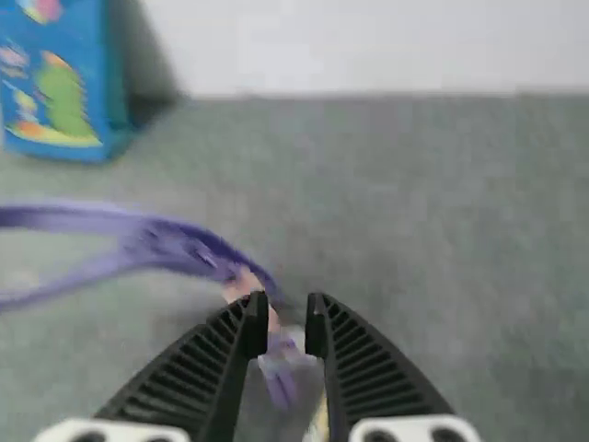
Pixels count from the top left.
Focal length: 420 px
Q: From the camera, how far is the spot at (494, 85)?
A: 41.0 centimetres.
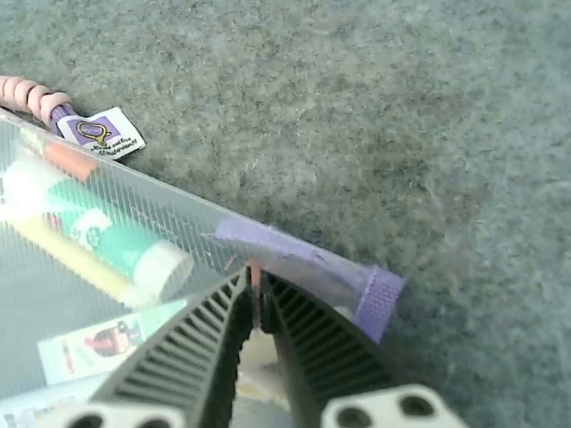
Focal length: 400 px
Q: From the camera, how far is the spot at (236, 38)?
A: 17.4 centimetres.
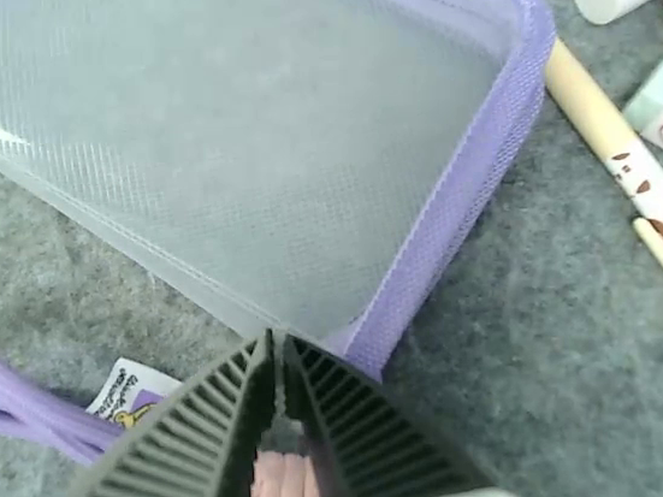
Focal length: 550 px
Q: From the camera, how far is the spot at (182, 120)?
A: 15.5 centimetres.
